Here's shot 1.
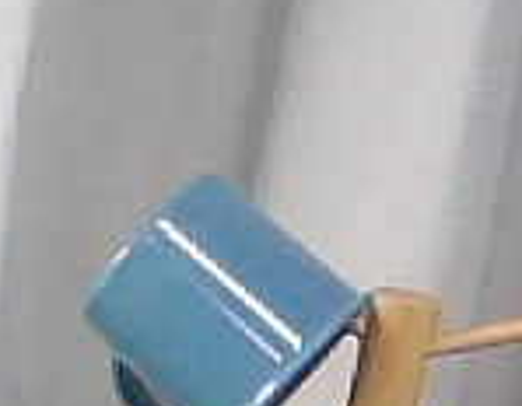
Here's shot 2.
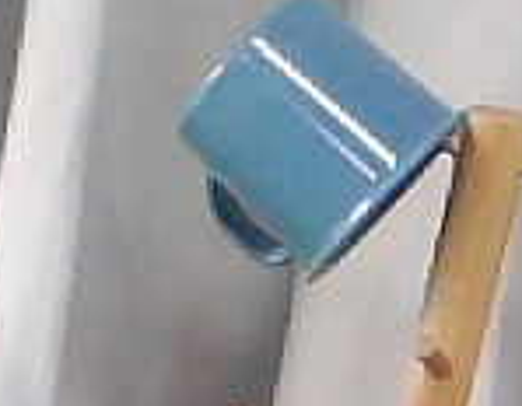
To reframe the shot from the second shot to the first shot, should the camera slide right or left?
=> right
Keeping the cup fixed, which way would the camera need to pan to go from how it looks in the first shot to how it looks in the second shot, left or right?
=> left
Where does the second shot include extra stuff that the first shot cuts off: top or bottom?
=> bottom
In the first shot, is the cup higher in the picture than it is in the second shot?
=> no
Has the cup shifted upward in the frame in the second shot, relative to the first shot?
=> yes
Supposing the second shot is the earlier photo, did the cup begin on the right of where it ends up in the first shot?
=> yes
